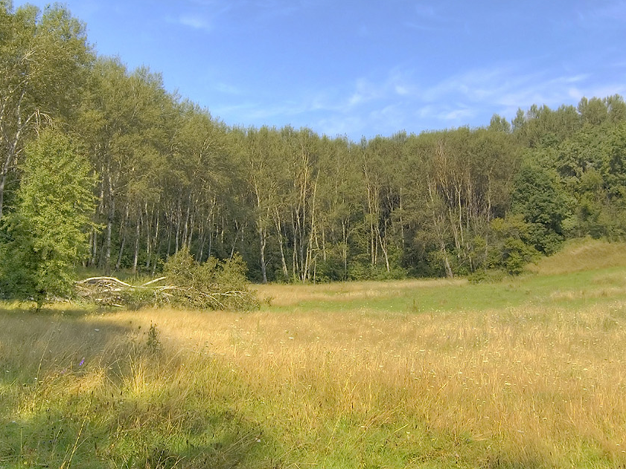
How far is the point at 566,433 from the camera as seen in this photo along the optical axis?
5.77 metres

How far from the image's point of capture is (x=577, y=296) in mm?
28634

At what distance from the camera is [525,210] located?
6623cm

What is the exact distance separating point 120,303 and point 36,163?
7.11m

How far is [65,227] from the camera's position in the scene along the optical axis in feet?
63.3

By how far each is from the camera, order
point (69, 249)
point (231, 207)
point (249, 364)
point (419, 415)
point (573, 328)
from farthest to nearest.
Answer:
point (231, 207) > point (69, 249) > point (573, 328) > point (249, 364) > point (419, 415)

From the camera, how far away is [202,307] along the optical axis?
25.7 metres

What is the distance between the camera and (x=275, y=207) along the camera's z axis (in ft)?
194

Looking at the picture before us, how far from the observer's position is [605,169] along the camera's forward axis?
75929 millimetres

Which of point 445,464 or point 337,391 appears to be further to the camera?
point 337,391

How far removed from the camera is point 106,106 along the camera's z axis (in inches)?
1649

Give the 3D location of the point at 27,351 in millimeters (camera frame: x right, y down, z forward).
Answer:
(-4145, 1693, 8746)

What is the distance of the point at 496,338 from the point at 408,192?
172 feet

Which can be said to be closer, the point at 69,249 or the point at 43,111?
the point at 69,249

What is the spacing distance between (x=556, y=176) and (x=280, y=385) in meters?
73.3

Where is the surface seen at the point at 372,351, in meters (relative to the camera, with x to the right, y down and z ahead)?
(1.07, 2.07, 10.59)

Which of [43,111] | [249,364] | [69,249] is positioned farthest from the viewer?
[43,111]

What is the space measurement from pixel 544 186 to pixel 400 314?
48.8m

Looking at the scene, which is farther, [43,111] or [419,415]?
[43,111]

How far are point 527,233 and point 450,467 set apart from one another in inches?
2483

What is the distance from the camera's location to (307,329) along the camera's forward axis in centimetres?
1739

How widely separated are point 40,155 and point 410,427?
17.7 meters

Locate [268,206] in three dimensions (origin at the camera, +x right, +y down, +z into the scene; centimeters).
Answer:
(-441, -289, 5857)
